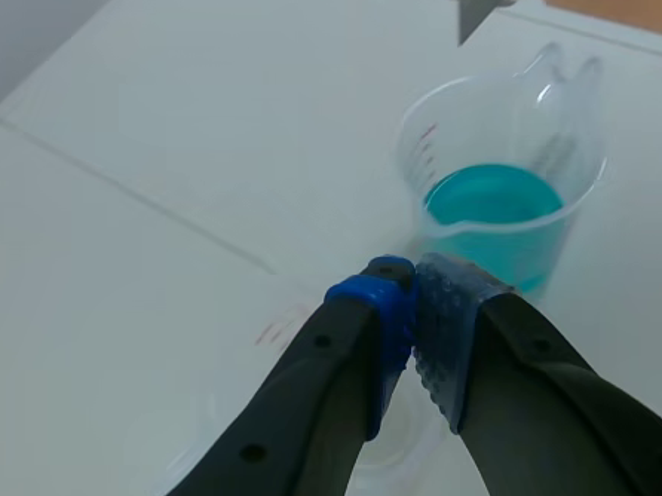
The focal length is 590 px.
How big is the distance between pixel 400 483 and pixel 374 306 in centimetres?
20.8

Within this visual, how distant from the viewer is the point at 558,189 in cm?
32.7

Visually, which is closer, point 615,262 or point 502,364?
point 502,364

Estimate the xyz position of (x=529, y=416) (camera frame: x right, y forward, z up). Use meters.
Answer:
(0.030, 0.086, -0.025)

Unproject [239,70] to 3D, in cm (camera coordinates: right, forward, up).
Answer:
(-7.2, 46.9, 14.0)

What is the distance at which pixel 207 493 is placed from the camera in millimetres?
65

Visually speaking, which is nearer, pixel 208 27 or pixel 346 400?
pixel 346 400

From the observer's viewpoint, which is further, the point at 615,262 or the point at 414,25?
the point at 414,25

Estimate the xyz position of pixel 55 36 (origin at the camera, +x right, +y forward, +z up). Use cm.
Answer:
(-30.1, 65.7, 23.2)

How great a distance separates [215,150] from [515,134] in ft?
0.707

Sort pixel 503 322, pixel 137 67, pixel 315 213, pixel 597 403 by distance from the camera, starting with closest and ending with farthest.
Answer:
pixel 597 403 → pixel 503 322 → pixel 315 213 → pixel 137 67

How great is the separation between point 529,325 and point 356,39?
15.96 inches

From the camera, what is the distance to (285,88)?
0.448 metres

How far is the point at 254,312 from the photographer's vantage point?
1.160ft

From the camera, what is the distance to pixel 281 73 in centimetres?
45.8

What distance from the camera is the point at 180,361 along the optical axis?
347 mm

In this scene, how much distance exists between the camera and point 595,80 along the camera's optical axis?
15.35 inches

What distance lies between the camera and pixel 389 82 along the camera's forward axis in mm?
430

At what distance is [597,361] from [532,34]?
0.253 metres

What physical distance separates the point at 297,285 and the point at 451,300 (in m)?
0.249

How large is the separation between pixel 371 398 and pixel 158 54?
45.8 cm

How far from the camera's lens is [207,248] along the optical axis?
0.386 meters

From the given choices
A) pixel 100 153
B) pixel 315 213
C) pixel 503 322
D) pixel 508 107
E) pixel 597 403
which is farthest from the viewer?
pixel 100 153
